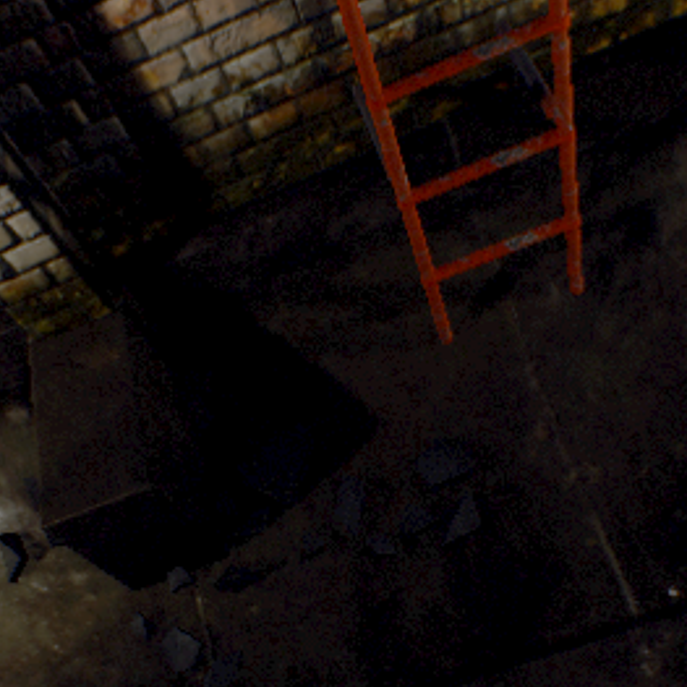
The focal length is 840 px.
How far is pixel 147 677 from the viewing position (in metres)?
2.51

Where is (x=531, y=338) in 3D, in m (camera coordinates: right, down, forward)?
(0.59, 0.01, 2.69)

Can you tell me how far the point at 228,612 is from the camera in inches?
101

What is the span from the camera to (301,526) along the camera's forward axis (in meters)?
2.63

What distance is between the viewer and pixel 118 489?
2.26 m

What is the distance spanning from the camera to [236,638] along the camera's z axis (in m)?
2.50

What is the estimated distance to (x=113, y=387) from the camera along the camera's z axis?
2482 mm

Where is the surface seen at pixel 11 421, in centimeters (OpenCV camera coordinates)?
(-116, 30, 288)

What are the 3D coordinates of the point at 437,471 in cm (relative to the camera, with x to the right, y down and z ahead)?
(29, 41, 255)

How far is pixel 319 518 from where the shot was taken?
2.63 metres

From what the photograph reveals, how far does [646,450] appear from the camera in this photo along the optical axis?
8.17 feet

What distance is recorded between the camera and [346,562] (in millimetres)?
2543
